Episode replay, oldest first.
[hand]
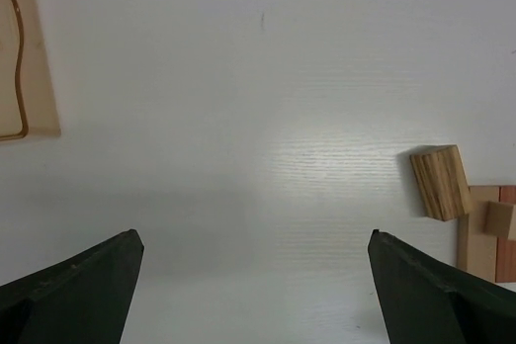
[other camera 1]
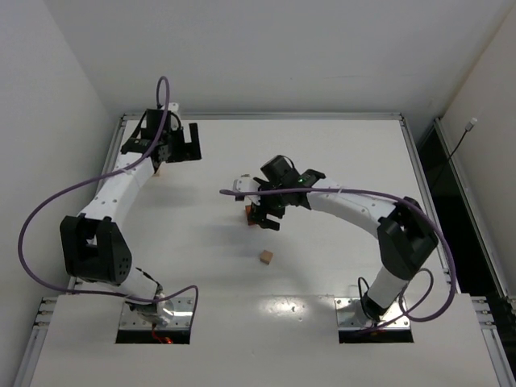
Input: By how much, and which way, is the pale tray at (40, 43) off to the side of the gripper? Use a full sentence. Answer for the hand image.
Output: The off-center distance of the pale tray at (40, 43) from the gripper centerline is 0.171 m left.
